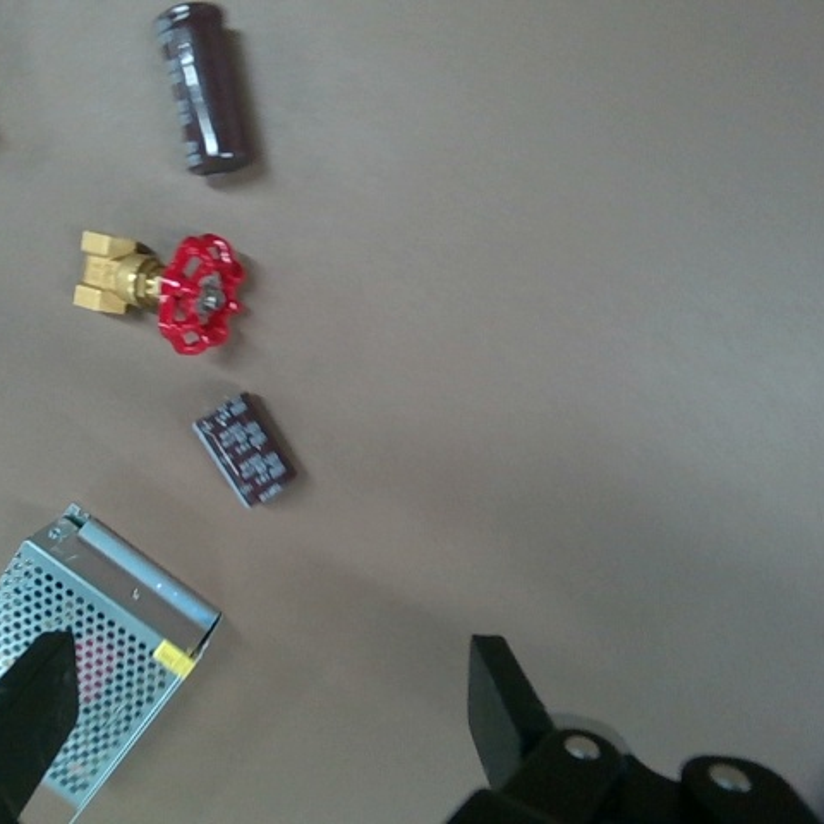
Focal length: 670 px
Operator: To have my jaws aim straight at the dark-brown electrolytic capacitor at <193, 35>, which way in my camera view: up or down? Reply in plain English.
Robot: Up in the wrist-cam view.
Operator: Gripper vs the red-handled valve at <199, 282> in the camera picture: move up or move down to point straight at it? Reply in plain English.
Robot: Up, in the image.
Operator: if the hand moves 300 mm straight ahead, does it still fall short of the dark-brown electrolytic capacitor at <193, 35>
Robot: no
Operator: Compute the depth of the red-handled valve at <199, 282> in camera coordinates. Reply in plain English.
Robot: Close to 270 mm.
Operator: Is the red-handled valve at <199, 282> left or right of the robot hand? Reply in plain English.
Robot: Left, as far as I can tell.
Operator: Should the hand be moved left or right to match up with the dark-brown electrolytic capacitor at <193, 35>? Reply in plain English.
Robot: Hmm, left.
